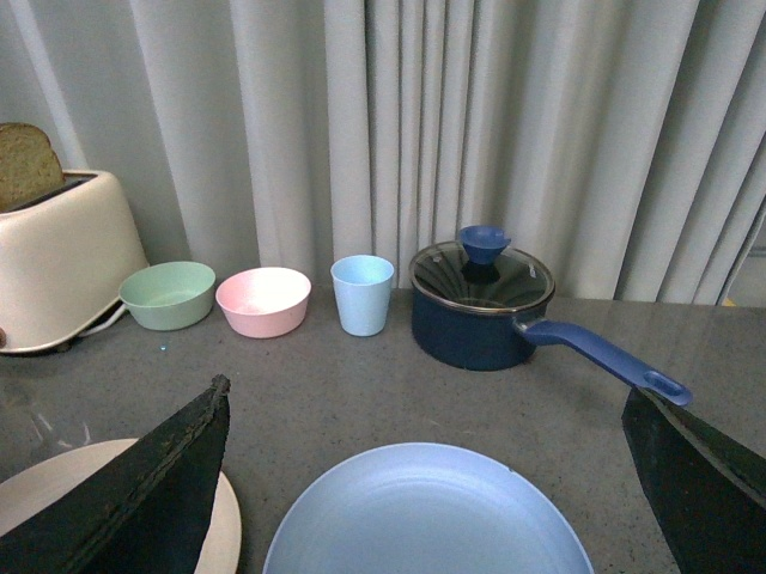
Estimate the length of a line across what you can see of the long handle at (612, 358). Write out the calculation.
Actual size ≈ 16.0 cm
Endpoints: (528, 323), (690, 391)
Size in pixels = √((690 − 528)² + (391 − 323)²) = 176 px
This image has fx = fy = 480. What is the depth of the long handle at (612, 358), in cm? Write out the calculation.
Depth = focal length × actual size / size in pixels = 480 × 16.0 / 176 = 43.6 cm
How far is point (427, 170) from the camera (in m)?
0.597
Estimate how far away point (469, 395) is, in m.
0.504
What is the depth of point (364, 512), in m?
0.375
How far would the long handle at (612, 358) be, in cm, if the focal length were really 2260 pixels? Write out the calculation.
Depth = focal length × actual size / size in pixels = 2260 × 16.0 / 176 = 205.5 cm
